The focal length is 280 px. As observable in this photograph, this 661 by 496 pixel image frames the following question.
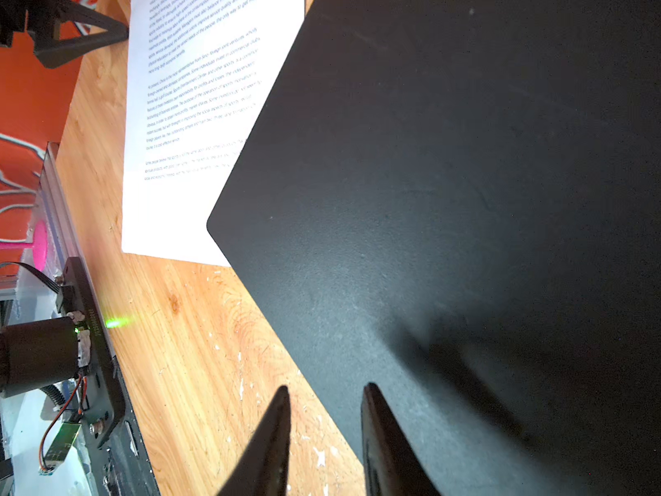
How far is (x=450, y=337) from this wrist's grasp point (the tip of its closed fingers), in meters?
0.052

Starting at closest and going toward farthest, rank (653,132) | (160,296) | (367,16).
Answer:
(653,132)
(367,16)
(160,296)

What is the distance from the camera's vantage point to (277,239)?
158mm

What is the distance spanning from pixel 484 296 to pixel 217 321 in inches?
6.37

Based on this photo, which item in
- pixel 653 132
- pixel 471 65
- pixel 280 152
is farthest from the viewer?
pixel 280 152

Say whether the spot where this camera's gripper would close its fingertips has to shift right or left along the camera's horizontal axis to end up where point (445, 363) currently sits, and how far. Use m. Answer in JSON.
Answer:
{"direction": "right", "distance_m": 0.047}

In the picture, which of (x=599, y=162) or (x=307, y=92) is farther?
(x=307, y=92)

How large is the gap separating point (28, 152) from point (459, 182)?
609 mm

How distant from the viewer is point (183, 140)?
212 mm

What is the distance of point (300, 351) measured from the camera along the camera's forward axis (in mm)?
148

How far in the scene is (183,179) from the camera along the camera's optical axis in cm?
21.2

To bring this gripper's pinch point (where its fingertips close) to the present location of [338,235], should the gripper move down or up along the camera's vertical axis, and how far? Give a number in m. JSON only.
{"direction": "up", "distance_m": 0.053}

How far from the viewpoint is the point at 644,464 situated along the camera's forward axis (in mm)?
81

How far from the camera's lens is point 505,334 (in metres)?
0.099

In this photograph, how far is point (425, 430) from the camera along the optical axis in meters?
0.114

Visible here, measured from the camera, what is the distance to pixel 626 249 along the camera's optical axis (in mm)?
83

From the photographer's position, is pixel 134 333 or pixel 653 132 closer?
pixel 653 132

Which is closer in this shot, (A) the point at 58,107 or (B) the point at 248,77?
(B) the point at 248,77

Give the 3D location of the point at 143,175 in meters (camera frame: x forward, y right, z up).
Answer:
(0.247, -0.169, 0.062)

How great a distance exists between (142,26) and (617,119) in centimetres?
34.8

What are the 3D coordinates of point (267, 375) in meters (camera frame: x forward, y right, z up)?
(0.164, -0.037, -0.069)

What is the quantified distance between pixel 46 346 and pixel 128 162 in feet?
0.611

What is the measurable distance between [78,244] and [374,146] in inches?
15.70

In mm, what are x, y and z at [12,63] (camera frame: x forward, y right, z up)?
(344, -408, 222)

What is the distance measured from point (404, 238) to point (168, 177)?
0.659ft

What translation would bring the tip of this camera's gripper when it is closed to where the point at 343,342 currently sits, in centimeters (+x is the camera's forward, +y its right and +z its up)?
(3.8, 0.9, 0.6)

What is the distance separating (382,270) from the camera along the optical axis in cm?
12.4
